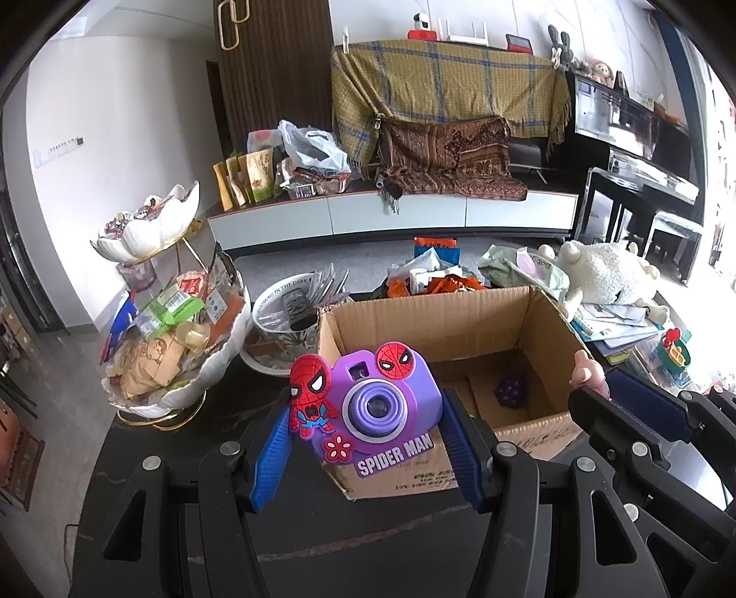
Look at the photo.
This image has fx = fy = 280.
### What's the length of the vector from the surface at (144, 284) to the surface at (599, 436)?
237.6 centimetres

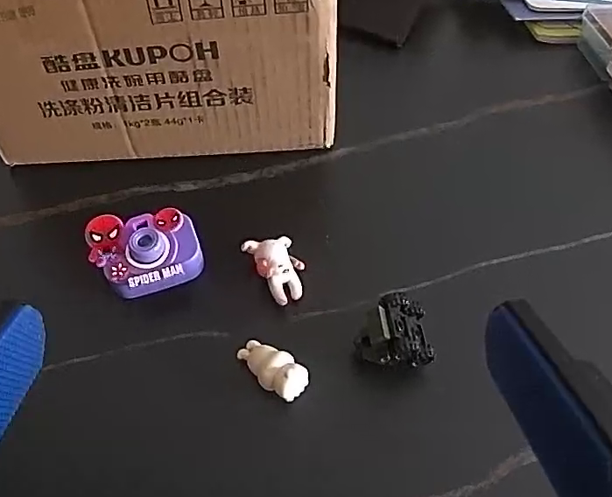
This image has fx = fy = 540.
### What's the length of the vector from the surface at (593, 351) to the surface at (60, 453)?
27.7 centimetres

